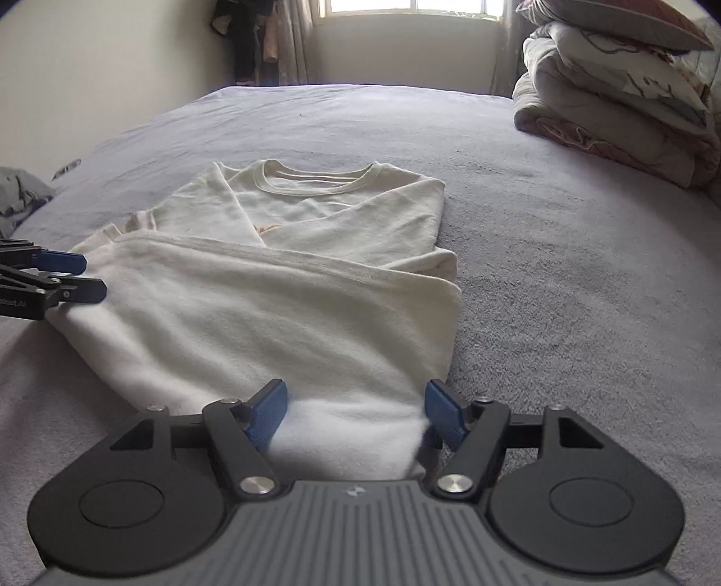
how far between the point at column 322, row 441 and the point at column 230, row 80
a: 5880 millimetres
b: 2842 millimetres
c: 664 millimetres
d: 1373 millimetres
b

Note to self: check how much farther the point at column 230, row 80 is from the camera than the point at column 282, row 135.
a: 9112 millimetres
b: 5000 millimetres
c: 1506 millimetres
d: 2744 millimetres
c

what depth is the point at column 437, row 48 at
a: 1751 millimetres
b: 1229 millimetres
a

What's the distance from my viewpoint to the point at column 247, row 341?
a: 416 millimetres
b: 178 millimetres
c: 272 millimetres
b

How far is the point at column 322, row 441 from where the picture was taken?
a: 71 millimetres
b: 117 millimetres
b

